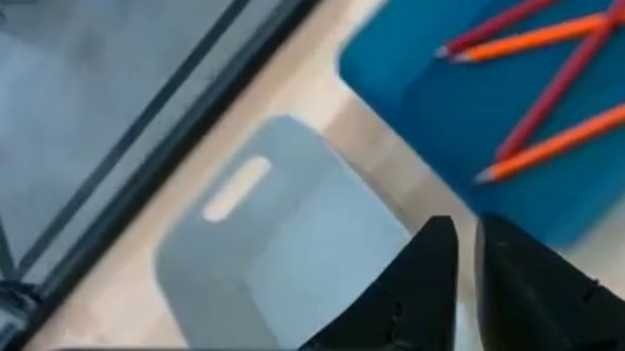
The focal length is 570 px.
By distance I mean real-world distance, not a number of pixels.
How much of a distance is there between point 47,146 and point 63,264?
1972mm

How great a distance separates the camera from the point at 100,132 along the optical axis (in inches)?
85.88

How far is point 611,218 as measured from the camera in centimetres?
30.0

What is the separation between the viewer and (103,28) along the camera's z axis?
7.908ft

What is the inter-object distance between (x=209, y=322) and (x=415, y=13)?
0.792 ft

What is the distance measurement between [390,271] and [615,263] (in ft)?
0.876

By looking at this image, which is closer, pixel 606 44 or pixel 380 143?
pixel 606 44

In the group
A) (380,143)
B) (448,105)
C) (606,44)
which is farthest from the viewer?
(380,143)

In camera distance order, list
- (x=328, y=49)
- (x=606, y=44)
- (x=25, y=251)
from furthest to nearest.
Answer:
(x=25, y=251) > (x=328, y=49) > (x=606, y=44)

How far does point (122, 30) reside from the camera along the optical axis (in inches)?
91.68

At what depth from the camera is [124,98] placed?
7.109 feet

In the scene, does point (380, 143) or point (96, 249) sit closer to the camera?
point (380, 143)

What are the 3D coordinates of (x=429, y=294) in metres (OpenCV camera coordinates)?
(0.015, 0.015, 0.071)

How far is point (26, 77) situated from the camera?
2635 mm

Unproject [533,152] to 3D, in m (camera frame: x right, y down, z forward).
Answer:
(0.136, -0.014, 0.330)

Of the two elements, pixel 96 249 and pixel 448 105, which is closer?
pixel 448 105

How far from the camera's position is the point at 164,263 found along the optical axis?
1.255 feet

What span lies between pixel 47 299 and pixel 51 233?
68.22 inches

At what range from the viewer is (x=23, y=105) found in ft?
8.436

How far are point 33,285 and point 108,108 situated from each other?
1.735 metres

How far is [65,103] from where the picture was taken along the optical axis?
7.842ft

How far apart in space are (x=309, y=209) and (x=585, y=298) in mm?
354

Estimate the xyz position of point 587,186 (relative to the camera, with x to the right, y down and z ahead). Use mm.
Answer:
(161, 7, 310)
